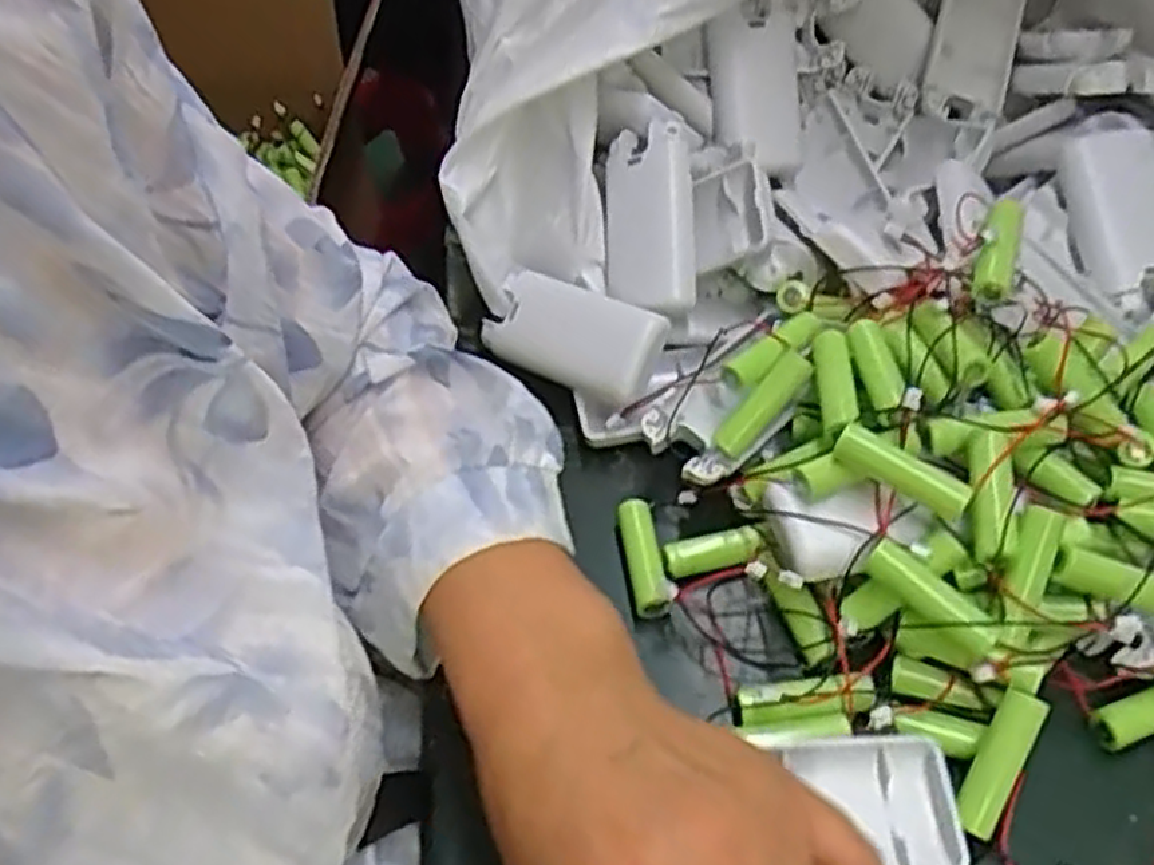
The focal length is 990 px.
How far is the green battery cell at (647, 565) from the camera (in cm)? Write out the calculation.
Endpoints: (634, 498), (659, 616)
True size ≈ 5.0 cm
Size in pixels = √((659 - 634)² + (616 - 498)²) = 121 px
Depth = focal length · true size / size in pixels = 990 · 5.0 / 121 = 40.9 cm
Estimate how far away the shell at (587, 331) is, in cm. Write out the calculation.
Endpoints: (483, 320), (647, 388)
True size ≈ 8.2 cm
Size in pixels = √((647 - 483)² + (388 - 320)²) = 178 px
Depth = focal length · true size / size in pixels = 990 · 8.2 / 178 = 45.6 cm
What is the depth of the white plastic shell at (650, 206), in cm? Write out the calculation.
Endpoints: (655, 119), (657, 312)
True size ≈ 9.0 cm
Size in pixels = √((657 - 655)² + (312 - 119)²) = 193 px
Depth = focal length · true size / size in pixels = 990 · 9.0 / 193 = 46.2 cm
